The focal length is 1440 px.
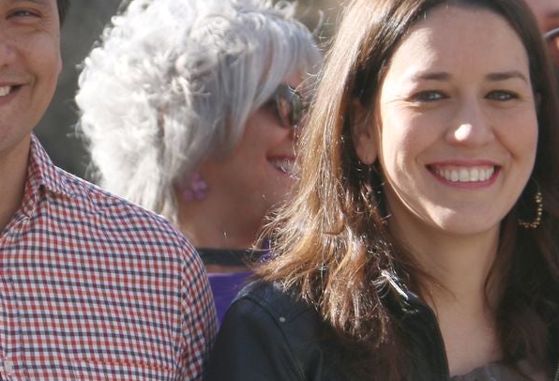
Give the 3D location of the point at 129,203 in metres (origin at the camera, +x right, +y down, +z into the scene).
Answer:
(-0.30, 0.03, 2.85)

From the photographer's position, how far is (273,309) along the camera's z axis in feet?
8.98

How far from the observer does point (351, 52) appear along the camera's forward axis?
292 centimetres

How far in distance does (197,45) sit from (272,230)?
53cm

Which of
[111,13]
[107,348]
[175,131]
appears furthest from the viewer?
[111,13]

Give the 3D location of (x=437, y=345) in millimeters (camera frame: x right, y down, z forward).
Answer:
(300, 296, 2757)

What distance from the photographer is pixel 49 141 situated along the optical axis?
14632 mm

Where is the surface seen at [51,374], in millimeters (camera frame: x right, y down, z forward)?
(-404, 327, 2523)

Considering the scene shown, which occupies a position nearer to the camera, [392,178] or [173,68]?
[392,178]

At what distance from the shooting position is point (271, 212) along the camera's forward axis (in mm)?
3368

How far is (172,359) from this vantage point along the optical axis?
2718 mm

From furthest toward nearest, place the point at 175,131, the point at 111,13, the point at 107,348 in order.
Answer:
the point at 111,13, the point at 175,131, the point at 107,348

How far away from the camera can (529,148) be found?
2870mm

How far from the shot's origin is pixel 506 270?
9.94ft

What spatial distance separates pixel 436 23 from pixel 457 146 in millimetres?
252

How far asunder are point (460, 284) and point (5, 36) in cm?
105

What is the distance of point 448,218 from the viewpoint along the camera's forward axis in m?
2.81

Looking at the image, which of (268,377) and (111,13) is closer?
(268,377)

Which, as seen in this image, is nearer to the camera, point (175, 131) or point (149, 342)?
point (149, 342)

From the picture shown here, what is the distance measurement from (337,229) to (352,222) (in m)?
0.03

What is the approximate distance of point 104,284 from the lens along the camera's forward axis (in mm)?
2672

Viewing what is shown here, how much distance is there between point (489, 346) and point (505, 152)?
393mm

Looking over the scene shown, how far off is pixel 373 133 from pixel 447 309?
0.38m
